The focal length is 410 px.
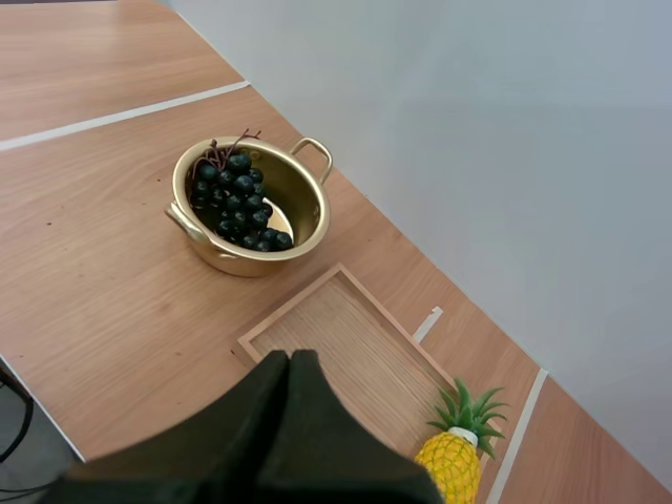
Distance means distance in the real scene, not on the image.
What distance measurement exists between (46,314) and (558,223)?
0.516m

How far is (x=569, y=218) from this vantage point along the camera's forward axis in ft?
1.464

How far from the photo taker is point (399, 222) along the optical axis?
58.8 centimetres

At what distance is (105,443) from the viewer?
312 millimetres

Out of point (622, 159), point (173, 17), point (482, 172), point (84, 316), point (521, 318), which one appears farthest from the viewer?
point (173, 17)

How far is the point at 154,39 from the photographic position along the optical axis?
603mm

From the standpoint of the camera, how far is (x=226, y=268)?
42.3 cm

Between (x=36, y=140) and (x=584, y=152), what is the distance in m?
0.572

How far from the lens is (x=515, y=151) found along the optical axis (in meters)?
0.447

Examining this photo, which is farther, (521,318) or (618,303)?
(521,318)

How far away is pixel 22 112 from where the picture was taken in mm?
441

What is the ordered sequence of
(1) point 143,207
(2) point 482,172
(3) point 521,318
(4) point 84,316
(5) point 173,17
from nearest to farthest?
(4) point 84,316, (1) point 143,207, (2) point 482,172, (3) point 521,318, (5) point 173,17

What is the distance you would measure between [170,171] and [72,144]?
0.104 m

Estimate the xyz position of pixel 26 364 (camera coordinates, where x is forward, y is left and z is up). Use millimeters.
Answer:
(318, 247, -86)

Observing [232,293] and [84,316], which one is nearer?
[84,316]

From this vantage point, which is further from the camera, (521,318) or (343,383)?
(521,318)

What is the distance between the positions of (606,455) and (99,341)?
0.604 metres

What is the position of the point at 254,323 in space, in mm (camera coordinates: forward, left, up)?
(419, 86, -70)

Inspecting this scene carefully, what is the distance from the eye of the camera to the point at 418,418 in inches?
16.83

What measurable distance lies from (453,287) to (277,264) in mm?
268

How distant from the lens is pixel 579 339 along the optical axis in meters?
0.506

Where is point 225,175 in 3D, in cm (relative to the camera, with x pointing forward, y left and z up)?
(43.2, 12.0, 8.5)

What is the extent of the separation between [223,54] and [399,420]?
1.955 feet
